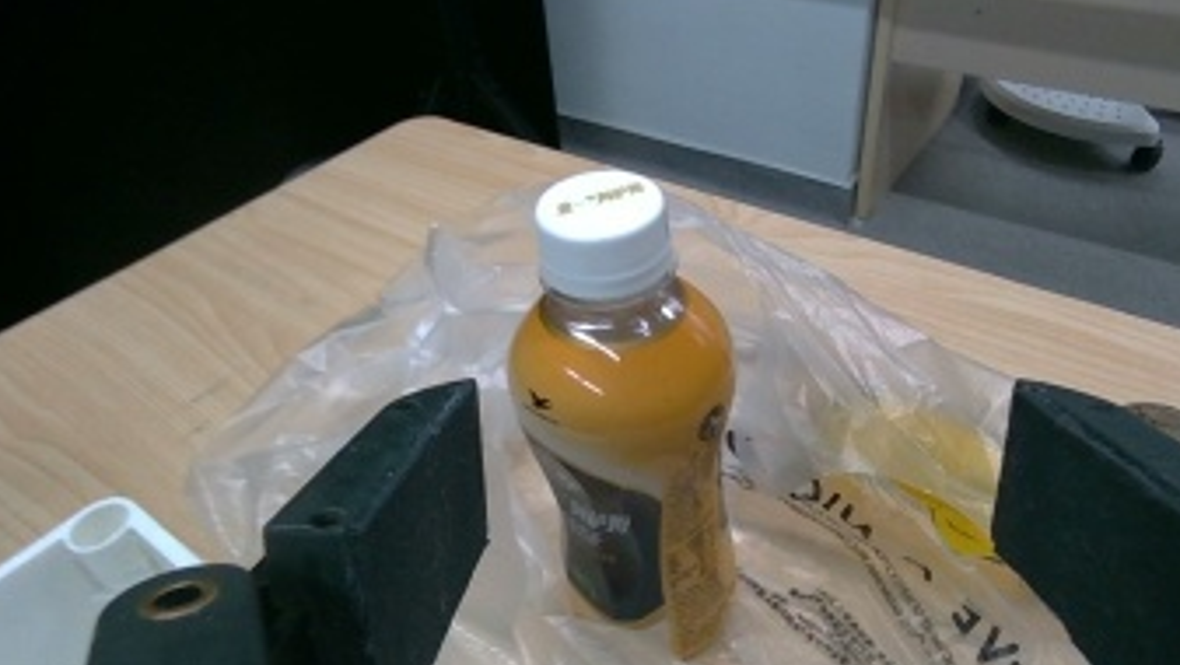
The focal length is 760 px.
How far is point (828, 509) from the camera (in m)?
0.27
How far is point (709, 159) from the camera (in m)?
1.59
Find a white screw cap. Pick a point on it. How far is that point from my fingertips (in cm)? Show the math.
Where the fingertips would meet: at (734, 421), depth ≈ 11.2 cm
White screw cap: at (604, 243), depth ≈ 16.0 cm
Ahead = object depth - fingertip depth = 16.0 - 11.2 = 4.8 cm
Right of the fingertips ≈ -2.4 cm
Down from the fingertips ≈ -3.5 cm
Total distance = sqrt(ahead^2 + right^2 + down^2) = sqrt(4.8^2 + (-2.4)^2 + (-3.5)^2) = 6.4 cm
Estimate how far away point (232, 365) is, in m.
0.39
